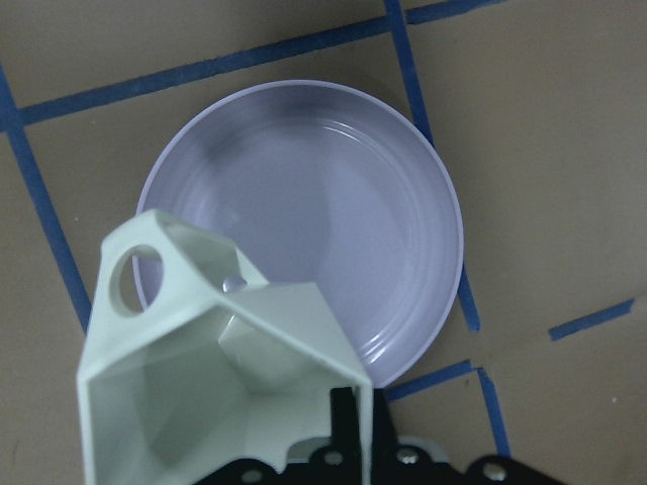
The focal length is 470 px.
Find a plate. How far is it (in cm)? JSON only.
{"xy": [308, 172], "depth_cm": 28.3}
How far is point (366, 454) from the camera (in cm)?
12.1
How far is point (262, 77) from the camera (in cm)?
27.6
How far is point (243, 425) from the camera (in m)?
0.198
